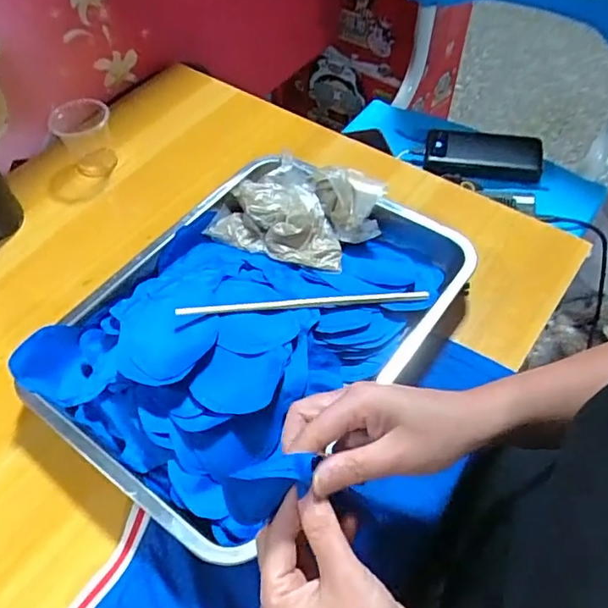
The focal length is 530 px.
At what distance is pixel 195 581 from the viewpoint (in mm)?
378

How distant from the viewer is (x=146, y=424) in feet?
1.305

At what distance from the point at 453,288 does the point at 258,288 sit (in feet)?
0.601

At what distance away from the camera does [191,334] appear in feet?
1.430

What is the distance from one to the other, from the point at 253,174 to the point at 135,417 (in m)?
0.305

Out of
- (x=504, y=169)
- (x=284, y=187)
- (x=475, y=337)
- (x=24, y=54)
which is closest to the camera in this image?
(x=475, y=337)

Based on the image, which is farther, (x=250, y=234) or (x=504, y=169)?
(x=504, y=169)

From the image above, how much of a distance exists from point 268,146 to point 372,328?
1.246ft

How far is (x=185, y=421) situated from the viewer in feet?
1.296

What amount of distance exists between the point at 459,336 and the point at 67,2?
2.208 ft

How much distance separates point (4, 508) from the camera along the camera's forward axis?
42.6 centimetres

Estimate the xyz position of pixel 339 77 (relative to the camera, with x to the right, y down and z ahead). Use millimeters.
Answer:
(115, -721, 1693)

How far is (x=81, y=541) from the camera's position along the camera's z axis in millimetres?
405

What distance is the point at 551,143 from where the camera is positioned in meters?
2.382

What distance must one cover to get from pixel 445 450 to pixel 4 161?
66.2 centimetres

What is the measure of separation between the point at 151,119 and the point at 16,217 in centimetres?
35.2

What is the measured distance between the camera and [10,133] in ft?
2.239

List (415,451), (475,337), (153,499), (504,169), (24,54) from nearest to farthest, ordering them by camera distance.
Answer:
1. (415,451)
2. (153,499)
3. (475,337)
4. (24,54)
5. (504,169)

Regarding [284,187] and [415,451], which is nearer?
[415,451]

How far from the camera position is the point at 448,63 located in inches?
73.35

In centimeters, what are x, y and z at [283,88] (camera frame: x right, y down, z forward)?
(-5.5, -57.6, 142.2)

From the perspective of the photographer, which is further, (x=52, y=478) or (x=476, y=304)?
(x=476, y=304)

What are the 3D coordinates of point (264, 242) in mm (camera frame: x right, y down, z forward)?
(-40, -63, 543)
